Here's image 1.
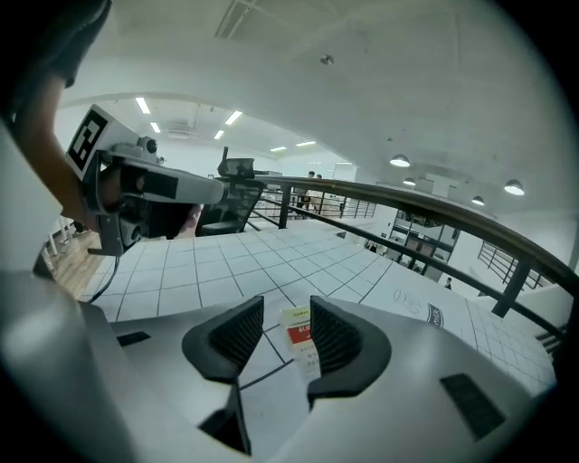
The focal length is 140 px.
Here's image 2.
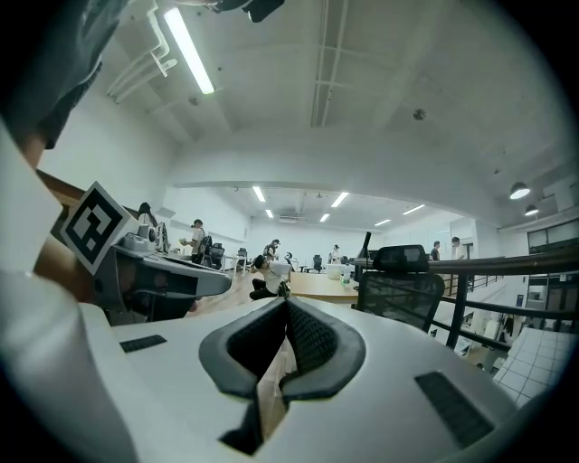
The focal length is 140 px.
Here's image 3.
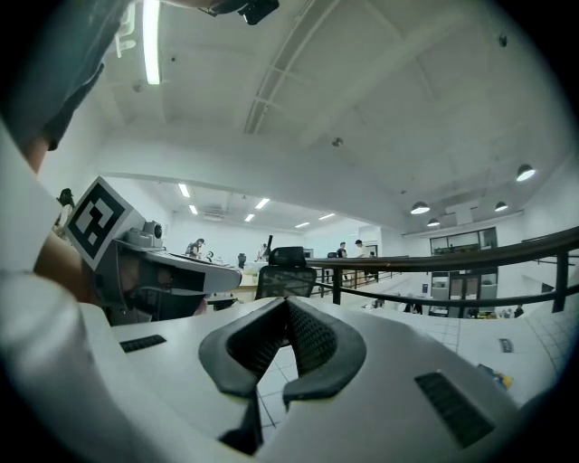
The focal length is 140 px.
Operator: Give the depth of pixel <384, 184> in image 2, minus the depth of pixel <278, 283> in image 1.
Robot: 1765 mm
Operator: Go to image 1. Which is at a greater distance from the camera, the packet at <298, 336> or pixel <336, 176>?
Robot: pixel <336, 176>
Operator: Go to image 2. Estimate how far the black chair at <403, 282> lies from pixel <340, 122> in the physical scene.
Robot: 2755 mm
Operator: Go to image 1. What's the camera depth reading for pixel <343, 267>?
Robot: 339 mm
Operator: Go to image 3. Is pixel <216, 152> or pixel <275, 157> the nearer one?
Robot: pixel <216, 152>
